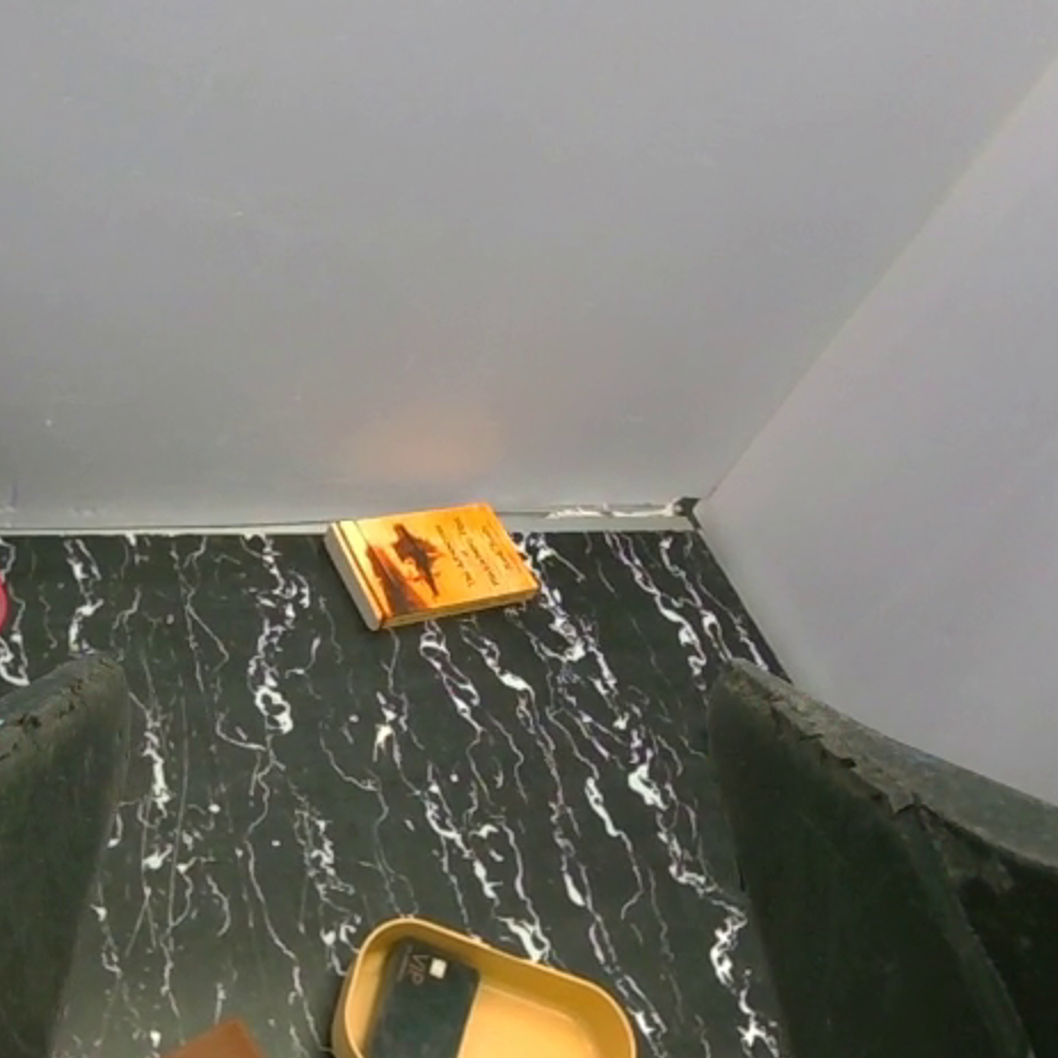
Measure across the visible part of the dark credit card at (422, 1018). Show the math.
Real span ≈ 5.6 cm
Edges: (376, 1005), (462, 1029)
Span in the image = √((462 − 376)² + (1029 − 1005)²) = 89 px
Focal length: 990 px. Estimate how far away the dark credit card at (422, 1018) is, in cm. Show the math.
Depth = focal length × real span ÷ span in the image = 990 × 5.6 ÷ 89 = 62.3 cm
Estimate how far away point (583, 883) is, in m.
0.746
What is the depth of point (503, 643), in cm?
88.6
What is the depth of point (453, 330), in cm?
81.7
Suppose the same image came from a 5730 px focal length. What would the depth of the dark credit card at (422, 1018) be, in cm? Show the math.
Depth = focal length × real span ÷ span in the image = 5730 × 5.6 ÷ 89 = 360.5 cm
